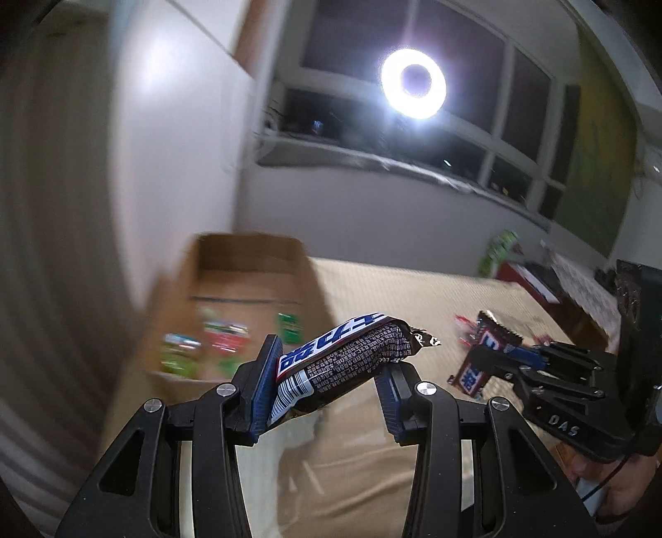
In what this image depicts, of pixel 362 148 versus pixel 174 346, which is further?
pixel 362 148

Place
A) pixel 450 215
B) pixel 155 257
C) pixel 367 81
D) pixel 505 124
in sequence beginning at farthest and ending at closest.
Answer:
pixel 505 124 → pixel 367 81 → pixel 450 215 → pixel 155 257

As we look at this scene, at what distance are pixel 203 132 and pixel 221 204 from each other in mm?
248

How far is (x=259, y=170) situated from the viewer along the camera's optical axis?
73.4 cm

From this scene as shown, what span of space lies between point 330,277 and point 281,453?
11.46 inches

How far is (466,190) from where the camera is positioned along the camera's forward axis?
2.756 ft

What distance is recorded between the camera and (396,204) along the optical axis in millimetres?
846

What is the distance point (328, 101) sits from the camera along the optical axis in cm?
123.6

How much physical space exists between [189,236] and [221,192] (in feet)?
0.744

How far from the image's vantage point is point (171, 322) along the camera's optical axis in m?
0.215

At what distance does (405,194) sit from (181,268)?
2.538 ft

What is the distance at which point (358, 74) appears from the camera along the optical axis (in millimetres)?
1148

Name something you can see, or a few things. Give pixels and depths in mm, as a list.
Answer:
- chocolate bar [344,360]: 92 mm

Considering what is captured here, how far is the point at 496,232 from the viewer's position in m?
0.958

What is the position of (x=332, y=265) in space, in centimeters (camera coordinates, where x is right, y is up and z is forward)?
(1.2, 1.9, 45.3)

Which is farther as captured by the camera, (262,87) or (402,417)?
(262,87)

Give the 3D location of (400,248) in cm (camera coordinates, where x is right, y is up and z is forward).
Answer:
(28.2, 10.5, 94.3)

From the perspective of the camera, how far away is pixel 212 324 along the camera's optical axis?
26.6cm
